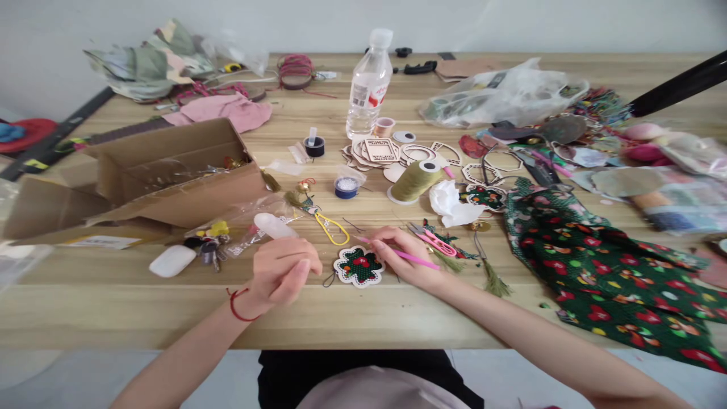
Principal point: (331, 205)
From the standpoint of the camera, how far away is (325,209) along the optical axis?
347 millimetres

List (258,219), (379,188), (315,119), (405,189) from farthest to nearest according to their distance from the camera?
(315,119) → (379,188) → (405,189) → (258,219)

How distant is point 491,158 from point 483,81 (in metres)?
0.273

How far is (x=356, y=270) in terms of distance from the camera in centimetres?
28.4

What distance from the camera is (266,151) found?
424 mm

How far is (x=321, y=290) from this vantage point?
0.267 m

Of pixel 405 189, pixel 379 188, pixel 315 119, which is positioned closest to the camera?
pixel 405 189

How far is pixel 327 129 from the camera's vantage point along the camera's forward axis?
472mm

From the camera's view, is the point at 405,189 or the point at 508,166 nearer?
the point at 405,189

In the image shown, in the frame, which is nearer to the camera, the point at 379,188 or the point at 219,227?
the point at 219,227

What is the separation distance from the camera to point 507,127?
1.490 feet

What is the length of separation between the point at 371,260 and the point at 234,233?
245 millimetres

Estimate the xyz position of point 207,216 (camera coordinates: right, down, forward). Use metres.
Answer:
(-0.177, 0.020, 0.253)

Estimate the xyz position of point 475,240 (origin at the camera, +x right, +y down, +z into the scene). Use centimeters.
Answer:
(25.3, 8.1, 31.0)

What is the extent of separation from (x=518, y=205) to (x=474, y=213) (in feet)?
0.359

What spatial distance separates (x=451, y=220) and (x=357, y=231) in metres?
0.172

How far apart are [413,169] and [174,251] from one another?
41.8 cm

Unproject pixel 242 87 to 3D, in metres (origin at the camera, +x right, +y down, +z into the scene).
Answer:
(-0.255, -0.446, 0.507)

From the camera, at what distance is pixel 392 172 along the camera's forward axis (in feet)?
1.253

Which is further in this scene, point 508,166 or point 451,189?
point 508,166

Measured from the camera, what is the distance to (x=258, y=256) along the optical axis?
0.591 ft

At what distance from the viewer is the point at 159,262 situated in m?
0.279

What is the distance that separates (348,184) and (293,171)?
0.460 feet
